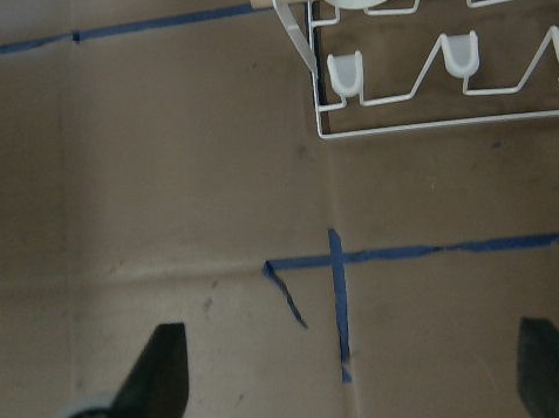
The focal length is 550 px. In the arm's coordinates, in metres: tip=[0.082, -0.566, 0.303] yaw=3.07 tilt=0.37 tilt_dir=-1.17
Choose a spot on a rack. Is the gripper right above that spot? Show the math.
Rack: pixel (458, 121)
Going straight down, the gripper lands at: (390, 281)
Gap right in the picture ≈ 0.065 m
Gap up in the picture ≈ 0.131 m
Picture right, in the arm's axes = (cos(yaw), sin(yaw)) = (cos(3.07), sin(3.07)) = (-0.997, 0.072)
Picture up, in the arm's axes = (-sin(yaw), cos(yaw)) = (-0.072, -0.997)
Move = gap right × picture right + gap up × picture up = 0.065 × (-0.997, 0.072) + 0.131 × (-0.072, -0.997) = (-0.074, -0.126) m
Target = tip + move = (0.082, -0.566) + (-0.074, -0.126) = (0.008, -0.692) m
Length of the move = √((-0.074)² + (-0.126)²) = 0.146 m
Lined up (within 0.02 m)? 0.146 ≥ 0.02, so no
